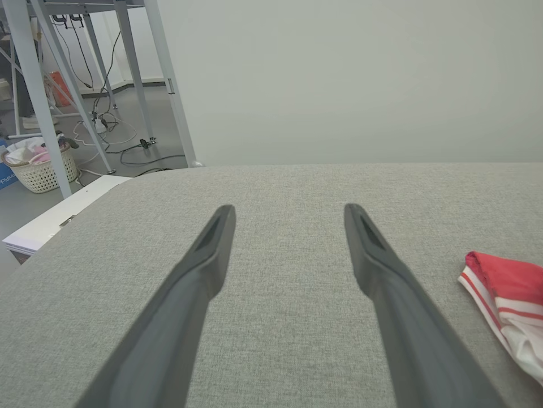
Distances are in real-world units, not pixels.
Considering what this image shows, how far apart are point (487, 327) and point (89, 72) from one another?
2954 millimetres

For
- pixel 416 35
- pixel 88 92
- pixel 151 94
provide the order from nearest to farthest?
pixel 416 35 < pixel 88 92 < pixel 151 94

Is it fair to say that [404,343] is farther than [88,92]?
No

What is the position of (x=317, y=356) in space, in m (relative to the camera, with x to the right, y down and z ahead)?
(0.032, 0.106, 0.192)

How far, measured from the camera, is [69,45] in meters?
2.140

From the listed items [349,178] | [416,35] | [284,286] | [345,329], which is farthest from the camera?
[416,35]

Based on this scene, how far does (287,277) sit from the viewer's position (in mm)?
247

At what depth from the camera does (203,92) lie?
0.637 m

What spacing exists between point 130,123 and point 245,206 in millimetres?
1982

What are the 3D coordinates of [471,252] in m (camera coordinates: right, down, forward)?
(0.171, 0.041, 0.229)

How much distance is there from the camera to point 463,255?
0.801ft

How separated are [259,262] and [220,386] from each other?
0.105 m

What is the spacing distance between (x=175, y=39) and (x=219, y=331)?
0.600 m

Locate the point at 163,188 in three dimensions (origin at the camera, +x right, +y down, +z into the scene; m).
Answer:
(-0.161, -0.023, 0.417)

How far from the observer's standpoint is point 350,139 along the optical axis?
2.088 ft

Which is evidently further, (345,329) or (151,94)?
(151,94)

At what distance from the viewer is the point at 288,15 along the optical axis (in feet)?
1.678

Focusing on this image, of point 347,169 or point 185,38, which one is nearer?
point 347,169

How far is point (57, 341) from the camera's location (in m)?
0.224

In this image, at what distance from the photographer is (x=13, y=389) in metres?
0.196

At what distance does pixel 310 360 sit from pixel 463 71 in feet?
1.965

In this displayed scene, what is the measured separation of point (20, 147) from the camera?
3.982 feet

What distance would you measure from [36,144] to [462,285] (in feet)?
5.112
